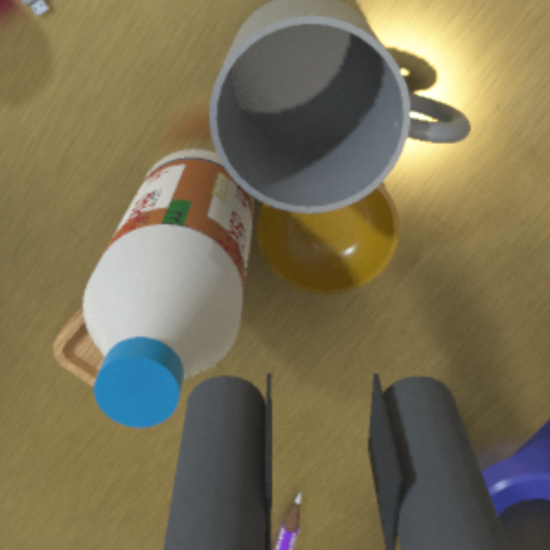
> Figure out the distance from the fingertips to the mug located at <317, 107>.
Something like 29.2 cm.
> How far are the tips of the gripper jaws from the bowl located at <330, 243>?
approx 30.8 cm
> From the camera, how far is the bottle?
It's 29.0 cm away.
